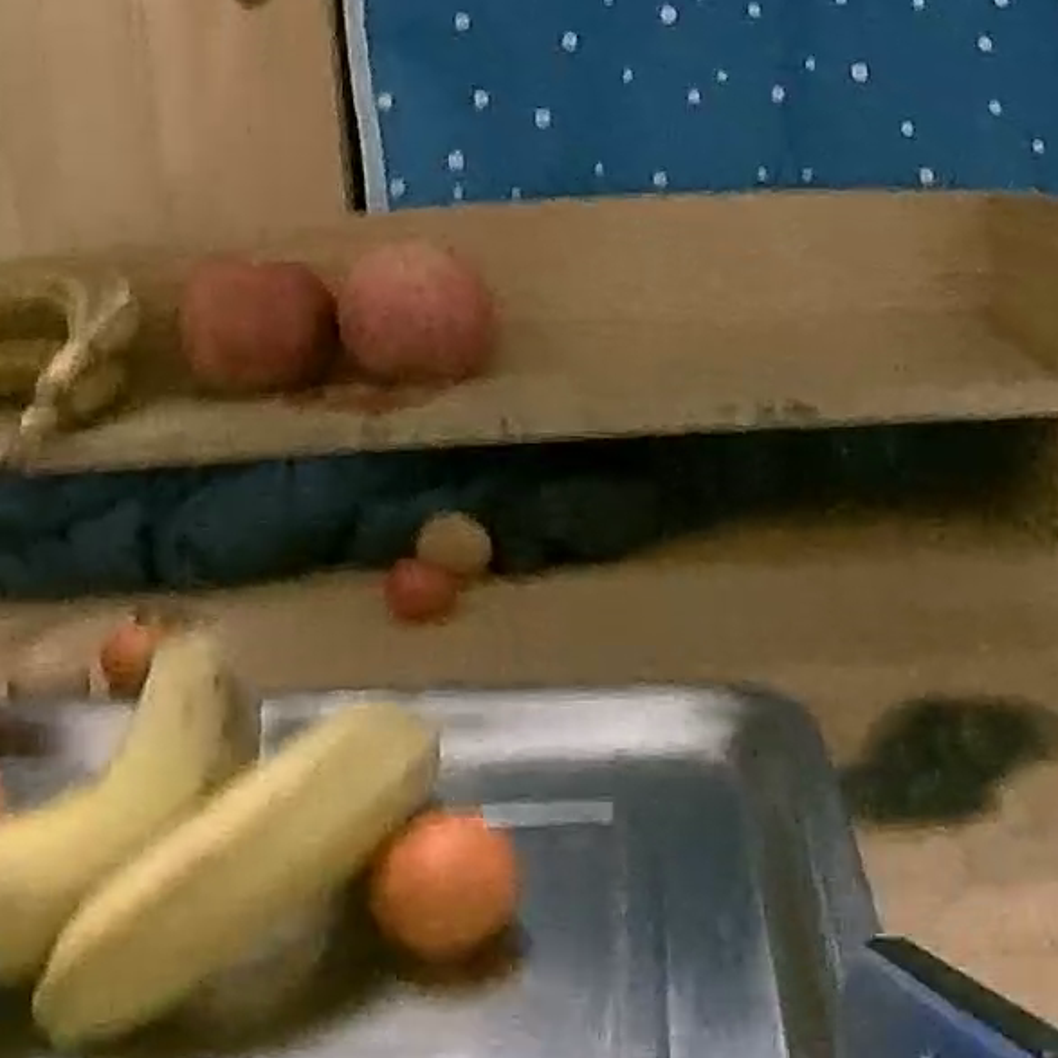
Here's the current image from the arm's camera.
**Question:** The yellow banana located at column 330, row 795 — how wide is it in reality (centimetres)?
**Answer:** 3.0 centimetres

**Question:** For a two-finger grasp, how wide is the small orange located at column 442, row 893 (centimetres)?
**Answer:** 3.3 centimetres

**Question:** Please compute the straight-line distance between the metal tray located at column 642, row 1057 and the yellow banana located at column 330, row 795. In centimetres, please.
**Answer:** 8.4 centimetres

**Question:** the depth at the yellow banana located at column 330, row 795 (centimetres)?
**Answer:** 27.8 centimetres

